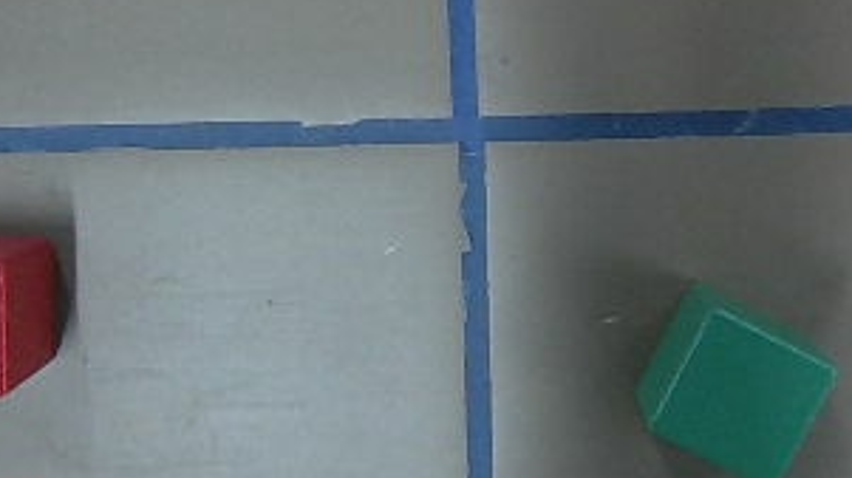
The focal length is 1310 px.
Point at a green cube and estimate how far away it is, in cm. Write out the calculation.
Pixel: (731, 391)
Edges: (657, 348), (809, 430)
Apparent span = √((809 - 657)² + (430 - 348)²) = 173 px
Real span ≈ 6.0 cm
Depth = focal length · real span / apparent span = 1310 · 6.0 / 173 = 45.4 cm
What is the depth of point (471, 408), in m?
0.51
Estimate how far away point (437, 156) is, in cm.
49.5
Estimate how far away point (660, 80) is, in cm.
48.9
